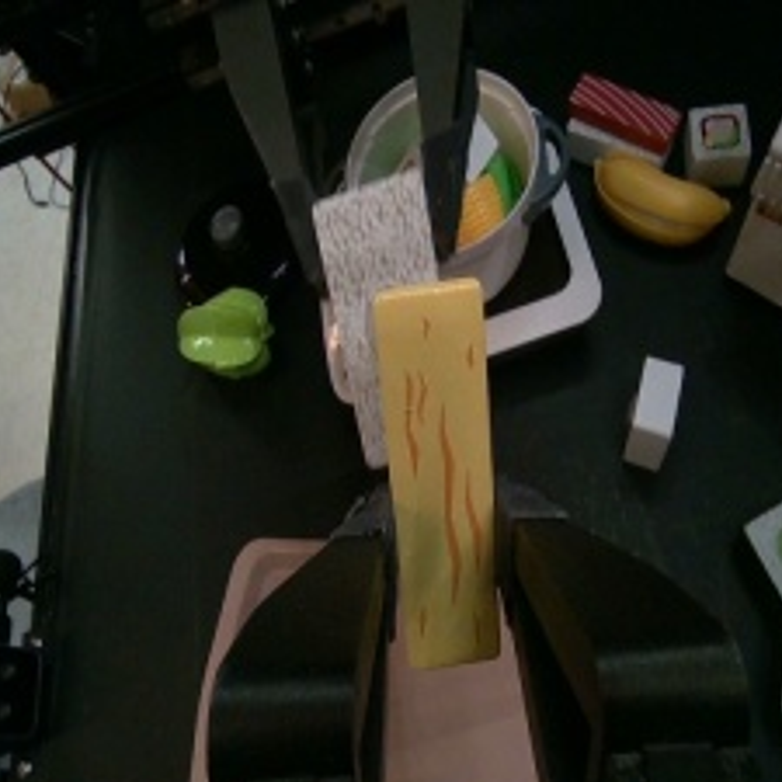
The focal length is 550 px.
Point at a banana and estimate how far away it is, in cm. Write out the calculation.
Location: (655, 206)
Opposite edges: (596, 177), (710, 228)
Span in the image = √((710 - 596)² + (228 - 177)²) = 125 px
Actual span ≈ 8.3 cm
Depth = focal length × actual span / span in the image = 550 × 8.3 / 125 = 36.5 cm
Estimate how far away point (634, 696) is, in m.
0.07
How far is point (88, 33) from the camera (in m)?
0.63
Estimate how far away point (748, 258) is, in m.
0.35
